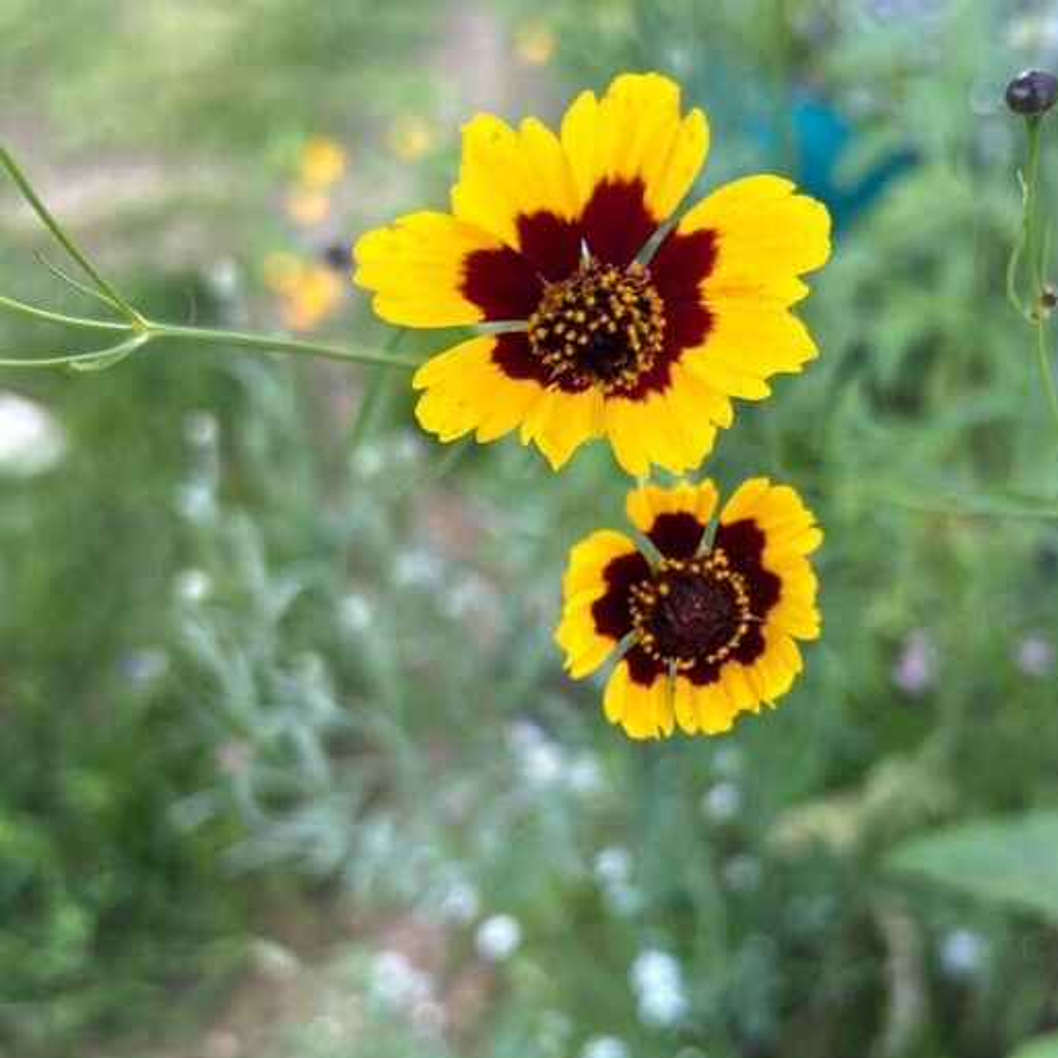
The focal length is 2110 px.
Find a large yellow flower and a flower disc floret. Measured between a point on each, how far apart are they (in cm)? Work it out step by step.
Large yellow flower: at (601, 281), depth ≈ 16.1 cm
Flower disc floret: at (599, 326), depth ≈ 15.8 cm
Difference across the image ≈ 0.4 cm
Depth difference = 16.1 − 15.8 = 0.3 cm
Straight-line distance = √(difference across the image² + depth difference²) = √(0.4² + 0.3²) = 0.5 cm
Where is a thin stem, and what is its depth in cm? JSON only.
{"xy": [1040, 310], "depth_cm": 15.2}
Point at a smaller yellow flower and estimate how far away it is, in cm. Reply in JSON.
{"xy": [693, 605], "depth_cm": 16.4}
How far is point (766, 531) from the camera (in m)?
0.165
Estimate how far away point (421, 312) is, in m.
0.153
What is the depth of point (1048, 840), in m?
0.230
